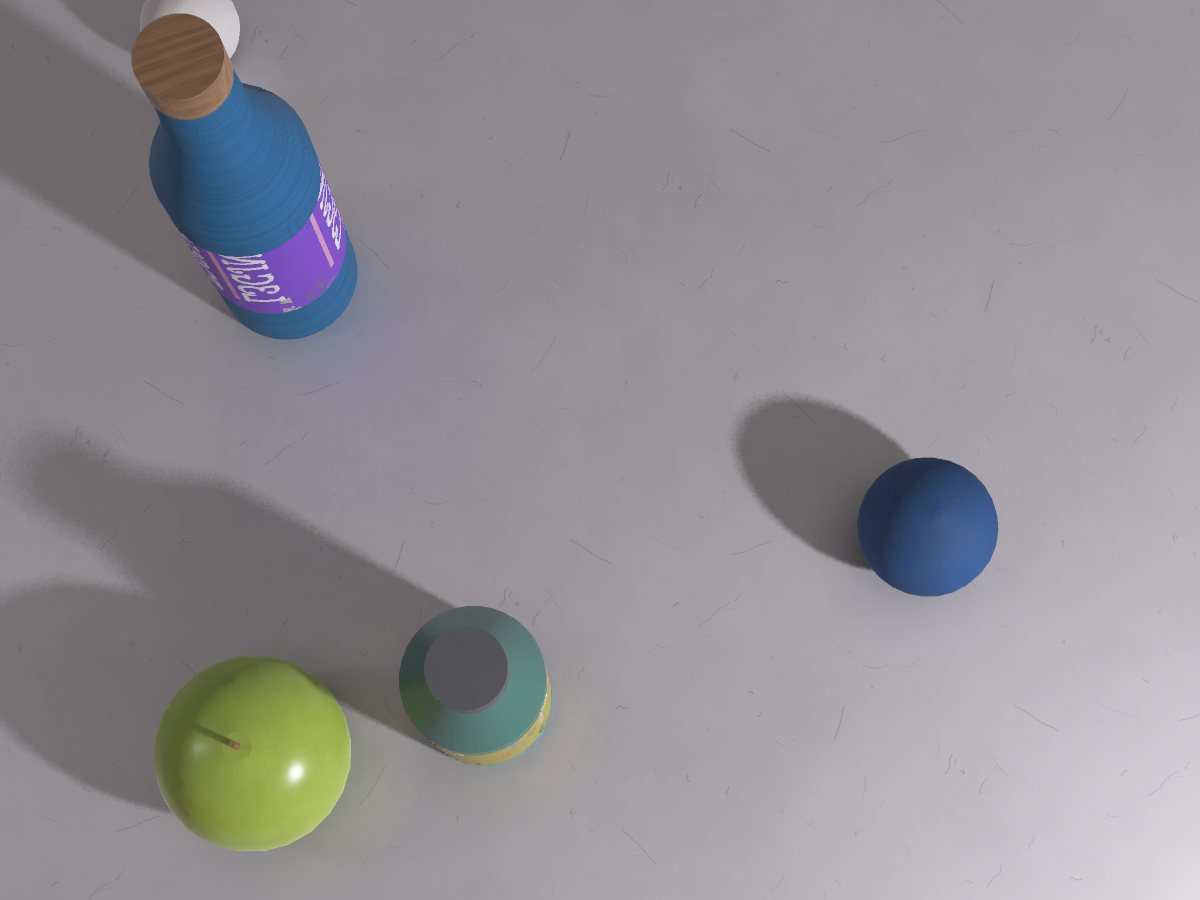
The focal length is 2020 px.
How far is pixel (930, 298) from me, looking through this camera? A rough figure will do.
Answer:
It's about 87 cm away.
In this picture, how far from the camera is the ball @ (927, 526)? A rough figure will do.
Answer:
Close to 79 cm.
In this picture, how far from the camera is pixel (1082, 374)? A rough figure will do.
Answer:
About 87 cm.
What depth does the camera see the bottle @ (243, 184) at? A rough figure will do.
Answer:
It's 71 cm away.
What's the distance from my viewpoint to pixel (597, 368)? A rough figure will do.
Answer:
Estimated at 87 cm.
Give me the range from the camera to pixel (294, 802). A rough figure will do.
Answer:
About 77 cm.
